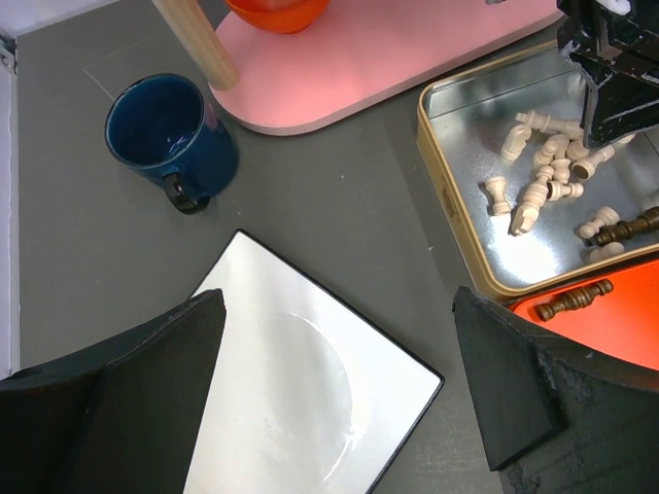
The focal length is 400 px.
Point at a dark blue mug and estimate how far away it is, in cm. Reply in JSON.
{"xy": [163, 131], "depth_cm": 38.1}
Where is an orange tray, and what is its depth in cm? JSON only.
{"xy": [619, 326], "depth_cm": 30.4}
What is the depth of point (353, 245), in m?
0.359
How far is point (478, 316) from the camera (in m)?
0.123
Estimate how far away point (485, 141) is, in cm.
36.2
